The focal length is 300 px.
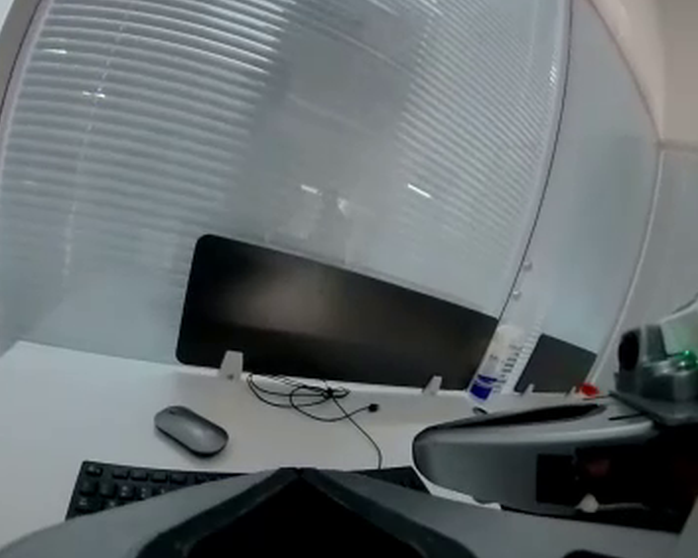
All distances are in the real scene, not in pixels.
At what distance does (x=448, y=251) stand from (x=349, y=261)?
266 millimetres

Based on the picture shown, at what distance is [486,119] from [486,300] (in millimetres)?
474

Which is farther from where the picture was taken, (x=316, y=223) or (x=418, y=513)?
(x=316, y=223)

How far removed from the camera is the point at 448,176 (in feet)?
2.230

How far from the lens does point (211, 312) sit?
46.6cm

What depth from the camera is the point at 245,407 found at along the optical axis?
1.447ft

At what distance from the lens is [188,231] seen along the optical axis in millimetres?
461

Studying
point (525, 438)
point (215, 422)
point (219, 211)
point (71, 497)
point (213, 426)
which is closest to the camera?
point (525, 438)

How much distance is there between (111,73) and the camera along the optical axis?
0.350 m

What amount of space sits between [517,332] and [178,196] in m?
0.941

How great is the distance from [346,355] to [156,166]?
1.659ft

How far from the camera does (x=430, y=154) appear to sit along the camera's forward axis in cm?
64.6

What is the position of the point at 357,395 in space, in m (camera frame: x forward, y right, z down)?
(0.630, 0.025, 0.257)

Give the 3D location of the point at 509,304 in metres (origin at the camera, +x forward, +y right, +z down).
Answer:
(0.871, 0.488, 0.066)

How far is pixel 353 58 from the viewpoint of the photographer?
0.528 meters

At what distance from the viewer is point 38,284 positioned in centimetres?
34.6

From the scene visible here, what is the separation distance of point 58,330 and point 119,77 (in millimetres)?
448

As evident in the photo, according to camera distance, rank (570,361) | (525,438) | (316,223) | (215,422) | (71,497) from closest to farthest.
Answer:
(525,438)
(71,497)
(215,422)
(316,223)
(570,361)

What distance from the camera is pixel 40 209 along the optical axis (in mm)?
334

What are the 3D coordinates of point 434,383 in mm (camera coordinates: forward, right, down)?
(768, 237, 275)

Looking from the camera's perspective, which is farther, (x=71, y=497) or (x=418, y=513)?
(x=71, y=497)

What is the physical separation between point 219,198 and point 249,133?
4.86 inches

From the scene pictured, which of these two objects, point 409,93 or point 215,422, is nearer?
point 215,422
